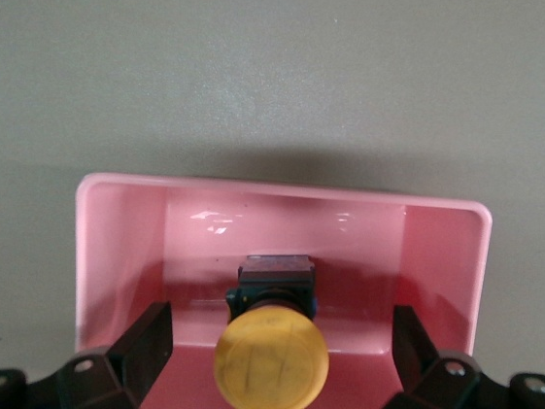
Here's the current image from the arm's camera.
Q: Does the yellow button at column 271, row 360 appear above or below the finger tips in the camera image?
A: The yellow button at column 271, row 360 appears below the finger tips in the camera image.
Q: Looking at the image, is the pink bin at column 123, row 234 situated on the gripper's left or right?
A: Left for the pink bin at column 123, row 234.
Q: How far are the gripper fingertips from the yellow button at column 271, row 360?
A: Approximately 4.0 cm.
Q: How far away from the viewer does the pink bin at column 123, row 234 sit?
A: The depth is 14.9 cm.
